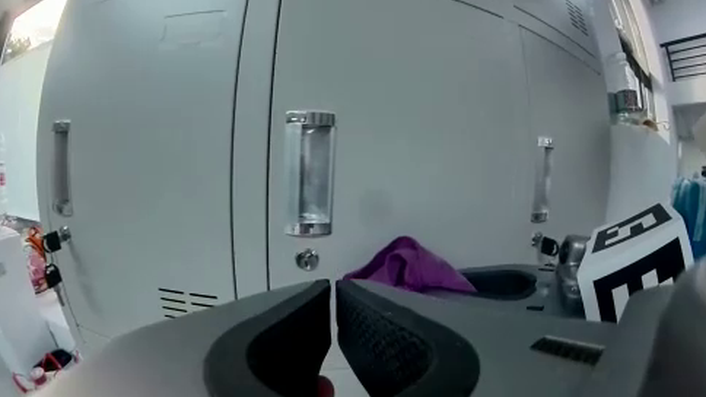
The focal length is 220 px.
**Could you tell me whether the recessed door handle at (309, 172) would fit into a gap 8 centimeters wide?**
yes

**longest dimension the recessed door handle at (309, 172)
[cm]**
It measures roughly 10.6 centimeters.

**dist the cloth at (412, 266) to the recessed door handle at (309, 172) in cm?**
Close to 11.9 centimeters.

